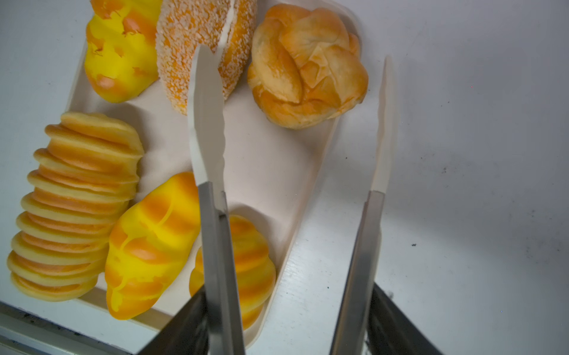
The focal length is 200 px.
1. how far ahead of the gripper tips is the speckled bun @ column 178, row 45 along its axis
Looks like 3.7 in.
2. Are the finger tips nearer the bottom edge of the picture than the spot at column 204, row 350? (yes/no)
No.
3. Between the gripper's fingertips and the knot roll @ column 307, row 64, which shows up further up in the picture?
The knot roll @ column 307, row 64 is further up in the picture.
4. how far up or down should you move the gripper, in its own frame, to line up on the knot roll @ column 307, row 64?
Go 3.6 in up.
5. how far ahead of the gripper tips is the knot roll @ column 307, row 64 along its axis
Looks like 3.8 in.
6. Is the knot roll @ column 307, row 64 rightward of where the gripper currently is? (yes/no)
yes
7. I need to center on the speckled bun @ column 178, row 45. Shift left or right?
The answer is left.
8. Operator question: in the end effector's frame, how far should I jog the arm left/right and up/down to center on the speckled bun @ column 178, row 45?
Go 2.9 in left and 4.0 in up.
